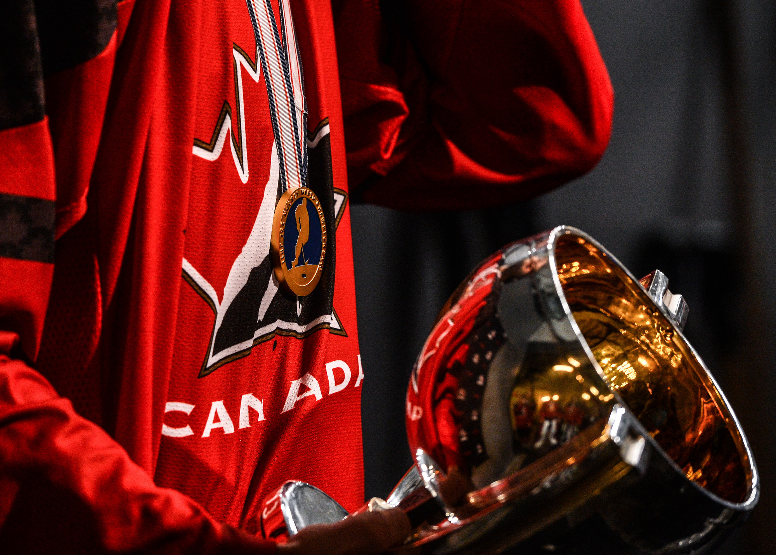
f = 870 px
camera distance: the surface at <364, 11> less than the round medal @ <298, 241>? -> no
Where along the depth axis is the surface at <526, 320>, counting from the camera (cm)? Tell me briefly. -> Along the camera's viewing axis, the surface at <526, 320> is 35.7 cm out.
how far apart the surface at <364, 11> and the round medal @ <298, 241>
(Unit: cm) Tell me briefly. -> The Euclidean distance from the surface at <364, 11> to the round medal @ <298, 241> measures 28.3 cm.
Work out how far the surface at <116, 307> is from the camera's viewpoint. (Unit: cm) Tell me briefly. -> From the lens, the surface at <116, 307> is about 48.4 cm away.
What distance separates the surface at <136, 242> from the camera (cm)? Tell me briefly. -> From the viewpoint of this photo, the surface at <136, 242> is 47.5 cm away.
